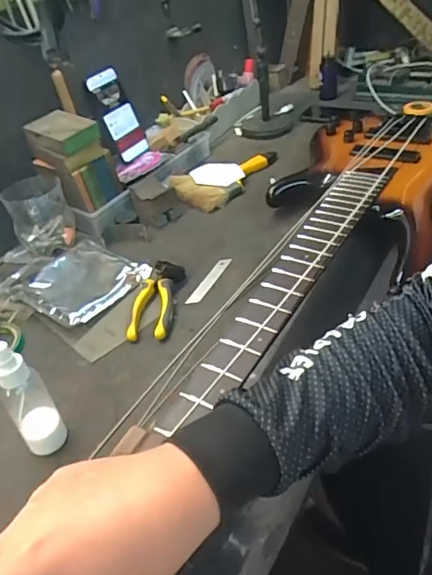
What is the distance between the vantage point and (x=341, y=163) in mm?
777

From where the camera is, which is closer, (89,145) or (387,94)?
(89,145)

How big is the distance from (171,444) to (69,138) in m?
0.52

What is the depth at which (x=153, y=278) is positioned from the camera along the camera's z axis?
663mm

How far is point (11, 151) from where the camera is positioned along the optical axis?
0.73m

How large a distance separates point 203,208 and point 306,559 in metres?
0.77

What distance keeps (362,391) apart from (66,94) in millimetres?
661

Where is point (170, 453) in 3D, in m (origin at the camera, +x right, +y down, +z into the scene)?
(-0.028, 0.103, 0.301)

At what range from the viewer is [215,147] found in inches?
40.15

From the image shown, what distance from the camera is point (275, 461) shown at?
0.997 ft

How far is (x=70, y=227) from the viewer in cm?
77.4

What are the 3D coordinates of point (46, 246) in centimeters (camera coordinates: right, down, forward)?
(-26.8, -6.5, 76.0)

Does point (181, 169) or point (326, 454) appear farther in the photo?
point (181, 169)

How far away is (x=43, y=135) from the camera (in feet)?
2.33

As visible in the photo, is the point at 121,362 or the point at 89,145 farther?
the point at 89,145

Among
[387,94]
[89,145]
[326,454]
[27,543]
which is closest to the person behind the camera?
[27,543]

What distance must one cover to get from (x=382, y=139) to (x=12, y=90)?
581mm

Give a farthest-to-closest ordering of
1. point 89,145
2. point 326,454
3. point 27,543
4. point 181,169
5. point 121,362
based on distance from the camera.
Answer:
point 181,169 → point 89,145 → point 121,362 → point 326,454 → point 27,543

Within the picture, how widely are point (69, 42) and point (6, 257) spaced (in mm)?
366

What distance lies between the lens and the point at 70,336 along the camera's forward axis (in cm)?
61.5

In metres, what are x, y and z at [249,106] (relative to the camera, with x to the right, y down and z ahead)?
(0.075, -0.405, 1.072)

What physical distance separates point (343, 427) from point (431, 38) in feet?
3.94

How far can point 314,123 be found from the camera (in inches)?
41.18
